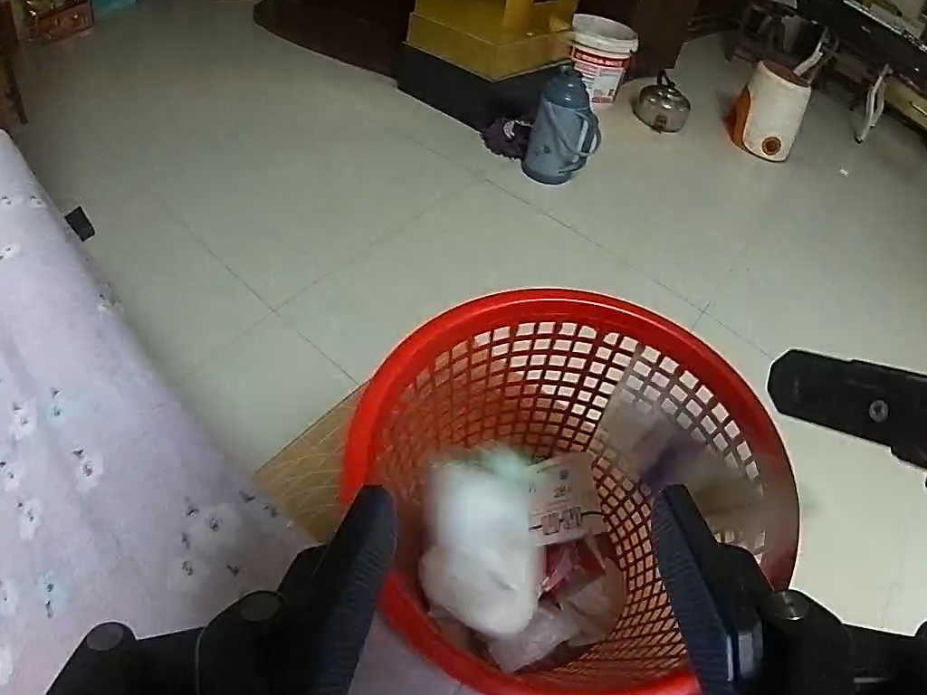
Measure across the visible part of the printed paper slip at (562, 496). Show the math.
Physical span: about 5.0 cm
Opposite edges: (554, 456), (571, 541)
Span in the image = sqrt((571 - 554)^2 + (541 - 456)^2) = 87 px
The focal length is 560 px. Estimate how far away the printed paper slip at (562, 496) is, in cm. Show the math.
Distance from the camera = focal length * physical span / span in the image = 560 * 5.0 / 87 = 32.2 cm
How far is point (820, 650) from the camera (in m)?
0.062
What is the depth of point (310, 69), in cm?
206.5
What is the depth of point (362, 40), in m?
2.127
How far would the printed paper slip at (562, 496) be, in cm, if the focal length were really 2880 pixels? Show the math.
Distance from the camera = focal length * physical span / span in the image = 2880 * 5.0 / 87 = 165.5 cm
